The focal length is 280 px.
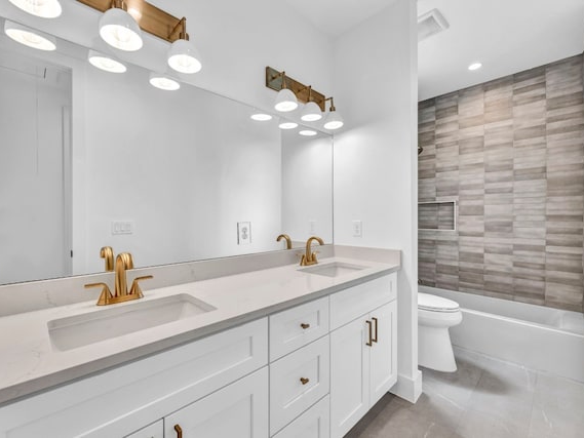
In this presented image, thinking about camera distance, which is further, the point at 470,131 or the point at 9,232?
the point at 470,131

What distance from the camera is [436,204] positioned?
10.8 ft

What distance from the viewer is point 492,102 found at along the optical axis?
2.87m

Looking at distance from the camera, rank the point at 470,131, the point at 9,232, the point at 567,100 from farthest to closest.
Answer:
the point at 470,131 > the point at 567,100 > the point at 9,232

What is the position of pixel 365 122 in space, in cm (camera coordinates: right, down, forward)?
(52, -69, 198)

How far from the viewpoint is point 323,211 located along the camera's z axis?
2.12 meters

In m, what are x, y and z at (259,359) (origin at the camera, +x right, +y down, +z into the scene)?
(-0.11, 0.48, 0.93)

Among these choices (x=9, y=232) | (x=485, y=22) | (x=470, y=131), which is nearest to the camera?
(x=9, y=232)

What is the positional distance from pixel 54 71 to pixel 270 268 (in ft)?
4.39

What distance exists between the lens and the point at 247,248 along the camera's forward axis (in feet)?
5.40

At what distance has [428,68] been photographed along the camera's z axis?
263 cm

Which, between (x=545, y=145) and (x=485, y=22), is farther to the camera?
(x=545, y=145)

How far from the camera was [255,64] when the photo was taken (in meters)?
1.65

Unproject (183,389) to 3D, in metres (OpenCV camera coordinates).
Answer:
(-0.30, 0.46, 0.74)

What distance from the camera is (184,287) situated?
123 cm

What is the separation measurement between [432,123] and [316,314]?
9.91ft

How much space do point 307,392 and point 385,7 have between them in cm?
231

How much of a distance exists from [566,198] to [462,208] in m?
0.80

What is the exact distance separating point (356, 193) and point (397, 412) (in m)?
1.41

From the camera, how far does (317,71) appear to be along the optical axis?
2066 mm

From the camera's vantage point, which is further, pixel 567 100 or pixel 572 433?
pixel 567 100

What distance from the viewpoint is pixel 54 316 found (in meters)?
0.86

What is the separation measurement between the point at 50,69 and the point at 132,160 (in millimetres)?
398
